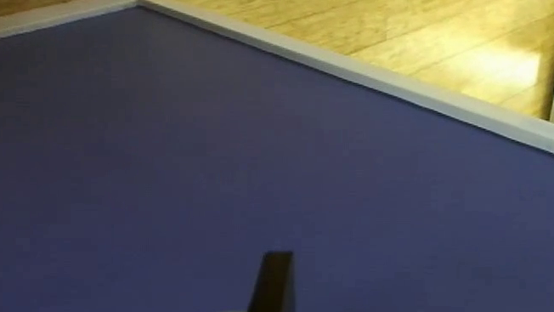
Is pixel x=107, y=167 nearer to the camera than pixel x=388, y=212, or the other way round?
Answer: Pixel x=388, y=212
What's the as-the-crow-flies distance from pixel x=334, y=22 to pixel x=275, y=275 (inches)?
Answer: 62.4 inches
quick q: pixel x=471, y=311 under 30 inches from the cam?
Answer: Yes
